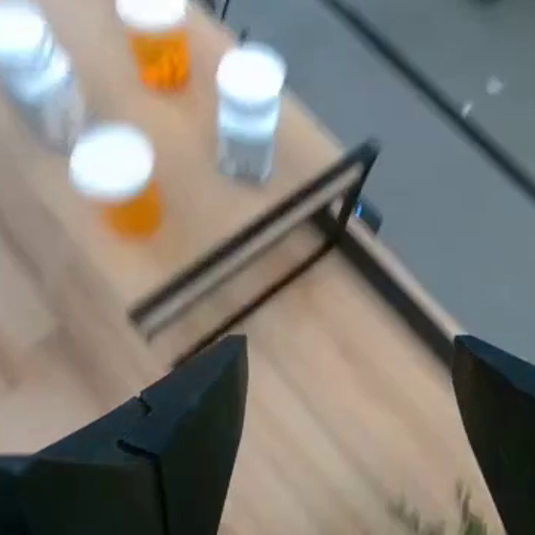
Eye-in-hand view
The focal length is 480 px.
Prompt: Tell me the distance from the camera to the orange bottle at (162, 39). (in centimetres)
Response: Approx. 32 cm

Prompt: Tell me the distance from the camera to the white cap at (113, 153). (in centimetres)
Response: Approx. 27 cm

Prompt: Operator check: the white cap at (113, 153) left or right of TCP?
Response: Left

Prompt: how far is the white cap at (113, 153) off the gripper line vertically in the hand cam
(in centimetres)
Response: 2 cm up

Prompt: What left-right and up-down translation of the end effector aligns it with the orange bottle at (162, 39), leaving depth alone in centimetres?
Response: 11 cm to the left, then 9 cm up

